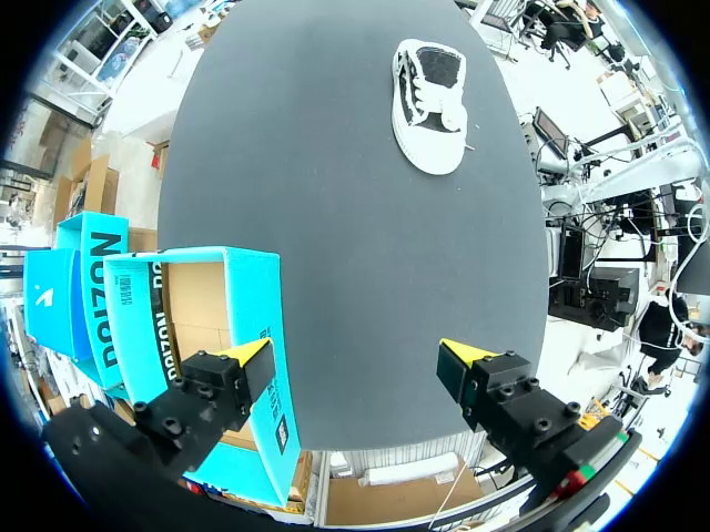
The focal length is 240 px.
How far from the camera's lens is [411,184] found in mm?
315

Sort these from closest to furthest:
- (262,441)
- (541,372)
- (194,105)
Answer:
1. (262,441)
2. (194,105)
3. (541,372)

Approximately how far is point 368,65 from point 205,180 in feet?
1.13

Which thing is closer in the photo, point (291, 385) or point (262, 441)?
point (262, 441)

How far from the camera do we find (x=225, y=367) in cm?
7.0

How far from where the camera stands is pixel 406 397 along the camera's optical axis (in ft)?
1.04

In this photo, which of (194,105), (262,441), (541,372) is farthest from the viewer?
(541,372)

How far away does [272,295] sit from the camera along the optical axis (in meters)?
0.28

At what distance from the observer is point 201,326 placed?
0.992ft

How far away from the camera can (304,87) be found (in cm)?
31.0

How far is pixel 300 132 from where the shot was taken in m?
0.31

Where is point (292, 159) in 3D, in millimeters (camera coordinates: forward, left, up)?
(311, 95, 148)

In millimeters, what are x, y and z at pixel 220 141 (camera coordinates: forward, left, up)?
(308, 230, 201)

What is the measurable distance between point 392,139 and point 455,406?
1.468ft

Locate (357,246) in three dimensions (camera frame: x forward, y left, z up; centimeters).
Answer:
(31.4, 0.0, 1.9)

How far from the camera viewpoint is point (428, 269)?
1.040 ft

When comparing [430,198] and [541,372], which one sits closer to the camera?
[430,198]

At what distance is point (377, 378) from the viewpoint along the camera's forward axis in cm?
31.6

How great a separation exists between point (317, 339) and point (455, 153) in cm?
32.5

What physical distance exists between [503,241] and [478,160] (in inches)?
5.36

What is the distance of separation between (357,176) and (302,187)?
0.259 feet

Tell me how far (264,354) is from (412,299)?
24.9cm
